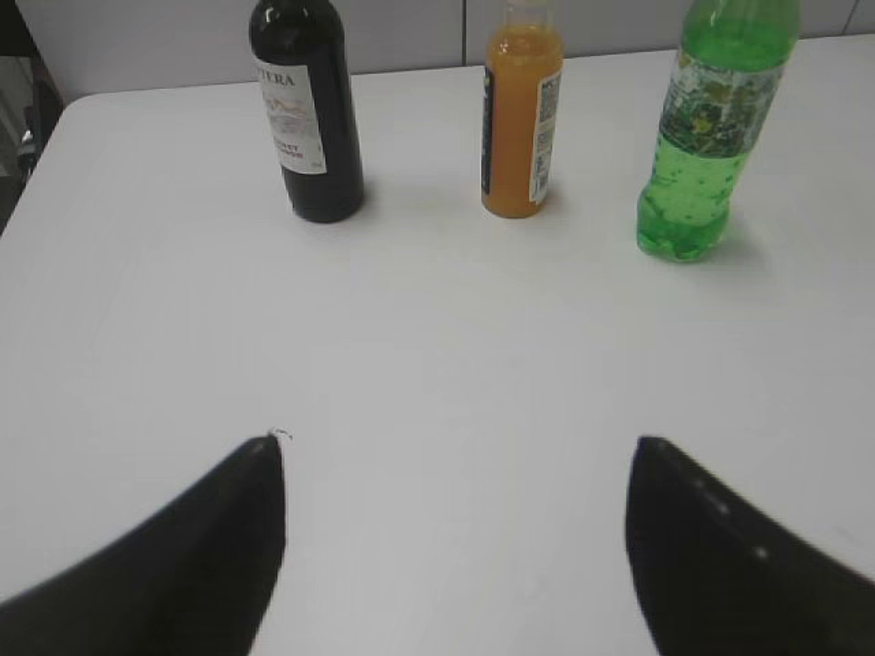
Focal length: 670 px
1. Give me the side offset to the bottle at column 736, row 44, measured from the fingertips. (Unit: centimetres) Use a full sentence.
Laterally, the bottle at column 736, row 44 lies away from the gripper tips by 14.6 cm right.
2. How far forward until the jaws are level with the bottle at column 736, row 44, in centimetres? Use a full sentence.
The gripper's remaining advance to be level with the bottle at column 736, row 44 is 26.9 cm.
